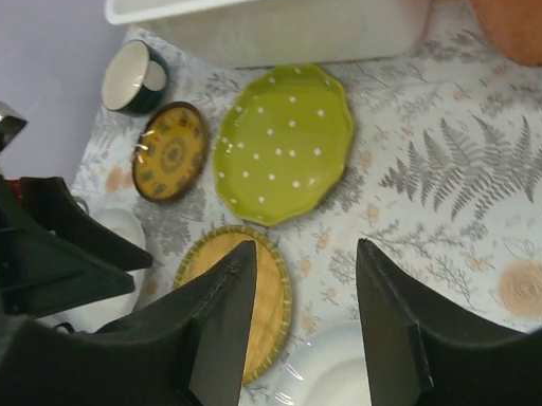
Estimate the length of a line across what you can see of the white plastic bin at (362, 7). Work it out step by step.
True span ≈ 35.4 cm
Opposite edges: (106, 3), (429, 3)
Apparent span = 429 - 106 = 323 px
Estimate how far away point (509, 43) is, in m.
0.333
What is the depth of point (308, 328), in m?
0.427
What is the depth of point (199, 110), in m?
0.600
